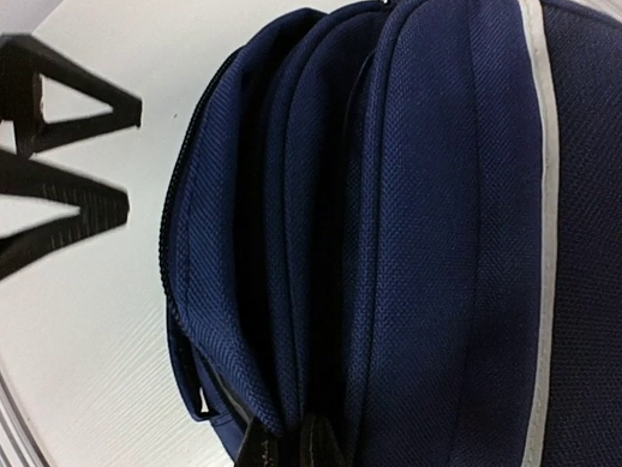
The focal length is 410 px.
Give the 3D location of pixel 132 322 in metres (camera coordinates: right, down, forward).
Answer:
(-0.150, 0.076, 0.323)

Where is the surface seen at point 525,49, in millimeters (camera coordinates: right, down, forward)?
(65, -54, 104)

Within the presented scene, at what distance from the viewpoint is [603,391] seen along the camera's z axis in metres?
0.09

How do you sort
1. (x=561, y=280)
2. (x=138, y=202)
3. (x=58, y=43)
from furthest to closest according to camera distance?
1. (x=58, y=43)
2. (x=138, y=202)
3. (x=561, y=280)

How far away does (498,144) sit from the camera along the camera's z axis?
102 millimetres

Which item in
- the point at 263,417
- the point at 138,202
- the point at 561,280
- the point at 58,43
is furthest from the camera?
the point at 58,43

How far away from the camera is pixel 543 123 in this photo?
0.10 meters

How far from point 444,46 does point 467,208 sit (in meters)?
0.04

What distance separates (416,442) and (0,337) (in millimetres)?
450

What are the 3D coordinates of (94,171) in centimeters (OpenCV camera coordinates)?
(-21.4, -6.1, 36.8)

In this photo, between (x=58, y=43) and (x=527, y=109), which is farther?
(x=58, y=43)

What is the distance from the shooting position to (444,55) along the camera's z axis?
0.10m

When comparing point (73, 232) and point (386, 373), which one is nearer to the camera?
point (386, 373)

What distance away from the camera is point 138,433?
0.986 feet

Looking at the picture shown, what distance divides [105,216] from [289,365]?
0.10m

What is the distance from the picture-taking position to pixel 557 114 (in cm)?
10.3

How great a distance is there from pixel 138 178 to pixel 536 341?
34.5 cm

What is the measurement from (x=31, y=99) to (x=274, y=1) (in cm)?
28.0

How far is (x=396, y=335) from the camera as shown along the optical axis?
88 millimetres

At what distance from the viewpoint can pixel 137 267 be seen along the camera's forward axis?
334mm

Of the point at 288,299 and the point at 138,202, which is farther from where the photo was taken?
the point at 138,202

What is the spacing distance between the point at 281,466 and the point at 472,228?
7.1 centimetres

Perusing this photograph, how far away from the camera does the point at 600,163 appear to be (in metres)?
0.10
